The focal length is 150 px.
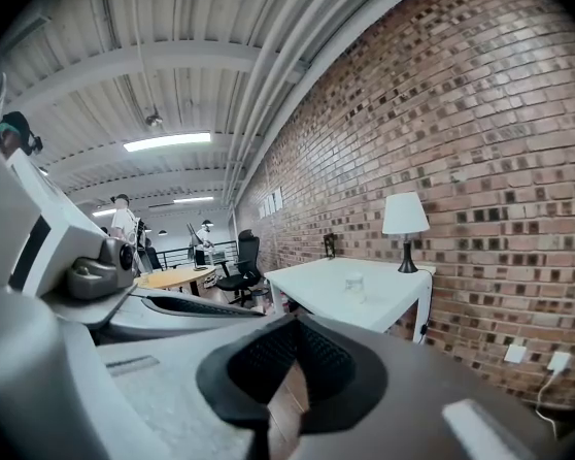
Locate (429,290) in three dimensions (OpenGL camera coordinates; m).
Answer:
(0.675, -0.285, -0.547)

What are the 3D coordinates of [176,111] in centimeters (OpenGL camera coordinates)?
(-171.2, 181.1, -179.8)

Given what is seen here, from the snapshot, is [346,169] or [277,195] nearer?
[346,169]

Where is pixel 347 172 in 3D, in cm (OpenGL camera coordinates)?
(43.4, 42.0, -105.1)

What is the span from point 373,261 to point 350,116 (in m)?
1.035

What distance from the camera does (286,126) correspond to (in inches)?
70.42

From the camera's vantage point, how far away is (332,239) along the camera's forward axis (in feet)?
3.934

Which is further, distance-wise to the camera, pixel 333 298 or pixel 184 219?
pixel 184 219

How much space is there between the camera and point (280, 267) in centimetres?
243.0

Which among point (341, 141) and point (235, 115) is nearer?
point (341, 141)

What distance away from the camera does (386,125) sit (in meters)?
0.715

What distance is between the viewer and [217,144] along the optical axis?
2.592 metres

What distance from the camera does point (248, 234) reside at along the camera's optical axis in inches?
91.04

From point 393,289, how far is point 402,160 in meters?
0.670

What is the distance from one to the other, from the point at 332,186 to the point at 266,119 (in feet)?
6.108

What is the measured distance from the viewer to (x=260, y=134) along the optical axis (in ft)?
8.816

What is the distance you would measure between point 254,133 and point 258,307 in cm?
249.9

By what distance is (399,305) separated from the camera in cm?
38.5

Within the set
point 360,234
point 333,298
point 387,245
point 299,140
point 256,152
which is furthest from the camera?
point 256,152

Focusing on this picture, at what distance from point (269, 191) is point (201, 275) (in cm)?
169.2

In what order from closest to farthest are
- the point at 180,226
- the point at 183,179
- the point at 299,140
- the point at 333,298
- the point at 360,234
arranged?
the point at 333,298
the point at 360,234
the point at 299,140
the point at 183,179
the point at 180,226

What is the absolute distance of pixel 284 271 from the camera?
100.8 centimetres

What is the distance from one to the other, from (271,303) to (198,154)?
3507mm
